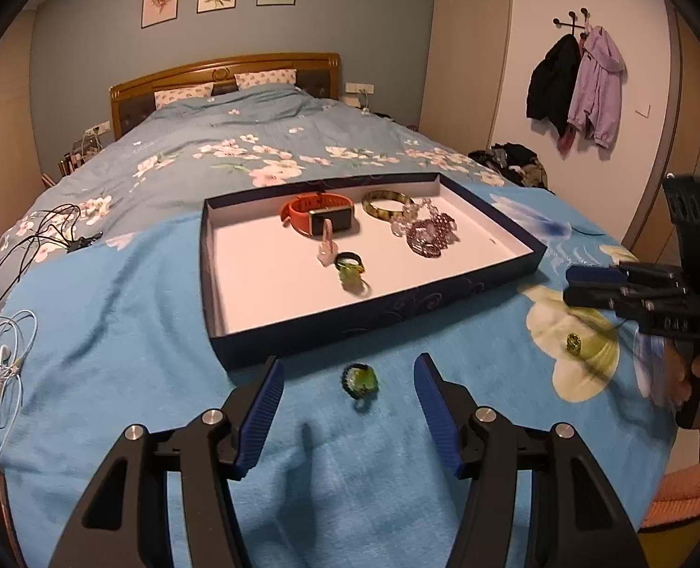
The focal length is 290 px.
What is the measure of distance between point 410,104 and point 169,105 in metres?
2.047

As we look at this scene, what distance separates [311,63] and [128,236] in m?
2.157

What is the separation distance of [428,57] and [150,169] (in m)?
2.551

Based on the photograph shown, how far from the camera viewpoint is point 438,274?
0.773 feet

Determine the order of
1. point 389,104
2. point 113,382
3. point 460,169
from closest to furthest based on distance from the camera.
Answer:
point 113,382 → point 460,169 → point 389,104

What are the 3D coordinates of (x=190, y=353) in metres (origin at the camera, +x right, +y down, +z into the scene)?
(-0.100, 0.044, 0.156)

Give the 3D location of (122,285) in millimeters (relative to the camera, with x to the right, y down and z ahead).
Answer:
(-197, 0, 188)

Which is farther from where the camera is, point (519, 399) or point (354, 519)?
point (519, 399)

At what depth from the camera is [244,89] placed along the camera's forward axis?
4.929 feet

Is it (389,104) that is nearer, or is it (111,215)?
(111,215)

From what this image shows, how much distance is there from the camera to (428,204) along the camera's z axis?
0.943 feet

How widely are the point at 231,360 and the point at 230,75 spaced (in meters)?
2.200

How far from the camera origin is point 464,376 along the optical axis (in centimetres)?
16.1

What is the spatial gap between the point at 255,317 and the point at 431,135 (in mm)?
2659

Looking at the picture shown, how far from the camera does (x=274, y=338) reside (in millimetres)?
149

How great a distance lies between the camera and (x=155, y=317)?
171 mm

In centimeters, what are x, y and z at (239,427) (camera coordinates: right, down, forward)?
(-3.2, 4.2, 7.1)

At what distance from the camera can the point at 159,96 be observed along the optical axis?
1.323 metres

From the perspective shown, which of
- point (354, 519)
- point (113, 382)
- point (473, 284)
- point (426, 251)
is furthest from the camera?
point (426, 251)

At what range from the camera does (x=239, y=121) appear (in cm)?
108.4

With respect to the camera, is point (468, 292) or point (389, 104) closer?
point (468, 292)

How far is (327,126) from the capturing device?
106.7 centimetres

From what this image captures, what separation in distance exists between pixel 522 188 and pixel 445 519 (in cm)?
56.0
